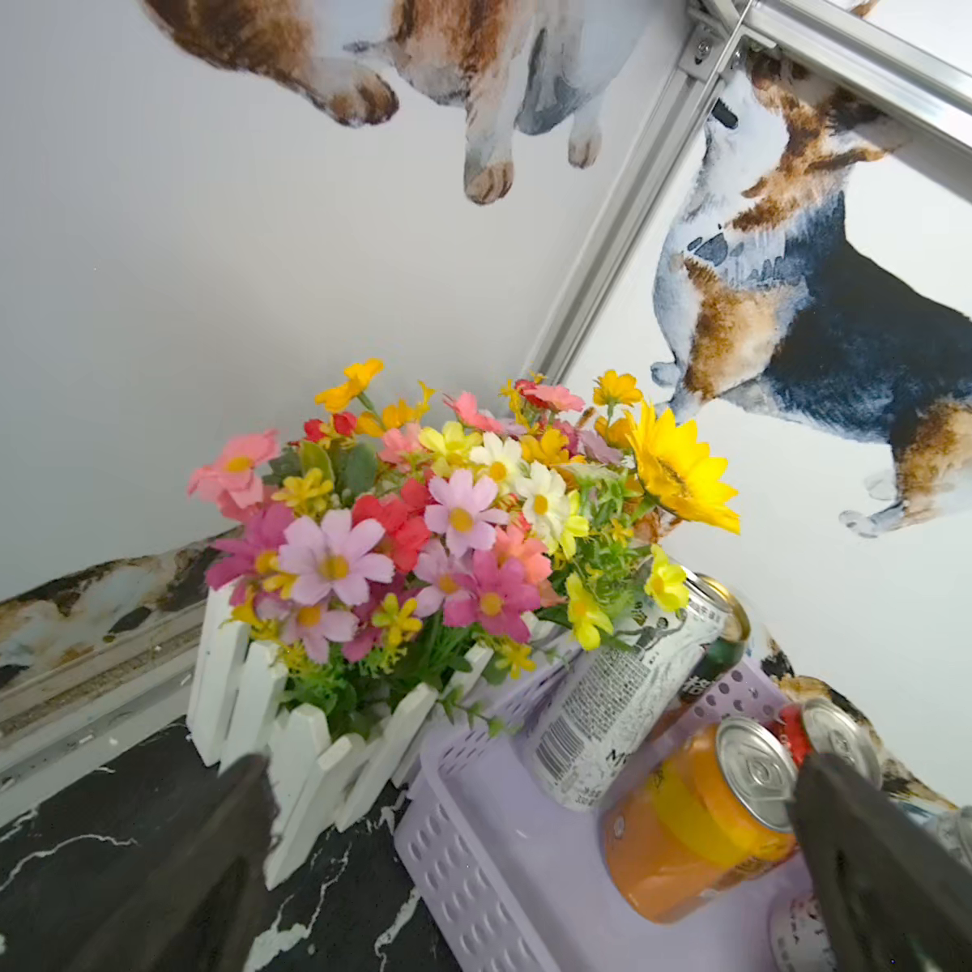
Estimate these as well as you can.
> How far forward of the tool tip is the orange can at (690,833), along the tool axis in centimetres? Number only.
10.9
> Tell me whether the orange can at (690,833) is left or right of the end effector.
right
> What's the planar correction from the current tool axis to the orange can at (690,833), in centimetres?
right 7.6, then down 19.2
